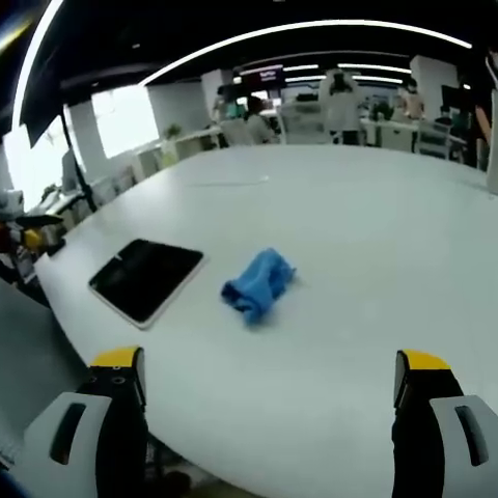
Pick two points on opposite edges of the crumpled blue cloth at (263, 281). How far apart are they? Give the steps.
Actual size ≈ 9.1 cm
Opposite edges: (235, 309), (285, 260)
Apparent size = sqrt((285 - 235)^2 + (309 - 260)^2) = 70 px
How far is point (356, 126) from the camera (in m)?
2.011
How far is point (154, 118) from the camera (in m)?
4.450
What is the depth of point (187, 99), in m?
5.081
